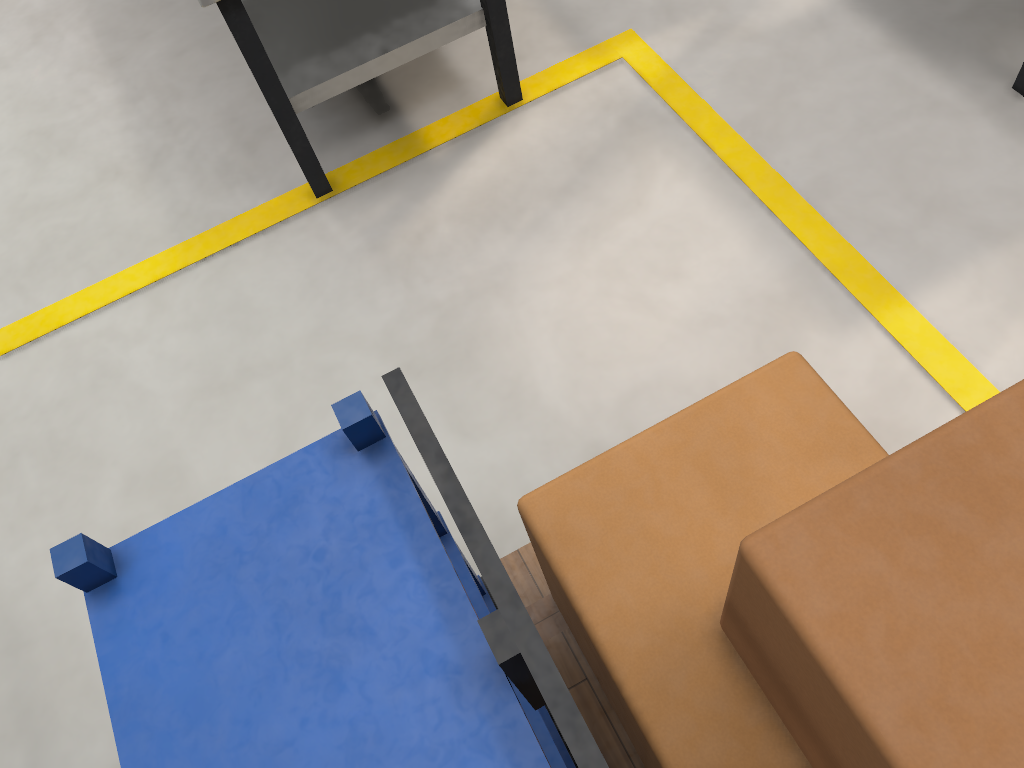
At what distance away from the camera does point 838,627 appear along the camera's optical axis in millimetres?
975

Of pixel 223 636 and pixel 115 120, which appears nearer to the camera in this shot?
pixel 223 636

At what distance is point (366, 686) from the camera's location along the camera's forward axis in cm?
112.2

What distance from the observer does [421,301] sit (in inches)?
112.75

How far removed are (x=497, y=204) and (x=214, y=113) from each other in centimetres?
142.7

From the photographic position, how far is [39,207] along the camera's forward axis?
11.206ft

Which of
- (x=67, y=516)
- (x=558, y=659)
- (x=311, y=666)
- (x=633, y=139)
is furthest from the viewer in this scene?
(x=633, y=139)

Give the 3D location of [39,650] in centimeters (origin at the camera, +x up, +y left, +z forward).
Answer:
(-78.9, 139.8, 242.8)

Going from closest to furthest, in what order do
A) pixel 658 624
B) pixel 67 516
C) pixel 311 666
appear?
pixel 311 666 → pixel 658 624 → pixel 67 516

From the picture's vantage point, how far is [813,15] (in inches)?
129.38

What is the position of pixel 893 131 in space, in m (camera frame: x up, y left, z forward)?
(0.900, -1.359, 2.924)

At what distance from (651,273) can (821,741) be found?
185.8cm

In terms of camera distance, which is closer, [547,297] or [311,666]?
[311,666]

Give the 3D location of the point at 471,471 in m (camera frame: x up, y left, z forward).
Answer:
(-0.267, 0.124, 2.507)

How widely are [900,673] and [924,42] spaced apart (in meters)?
2.94

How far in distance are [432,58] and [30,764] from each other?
291.5 centimetres

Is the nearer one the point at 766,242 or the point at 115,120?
the point at 766,242

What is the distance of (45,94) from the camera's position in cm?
380.4

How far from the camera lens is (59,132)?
3.65 meters

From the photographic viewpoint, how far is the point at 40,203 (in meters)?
3.43

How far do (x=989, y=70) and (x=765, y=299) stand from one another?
1.32 meters

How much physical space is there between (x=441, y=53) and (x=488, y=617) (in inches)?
119.78

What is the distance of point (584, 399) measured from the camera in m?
2.57
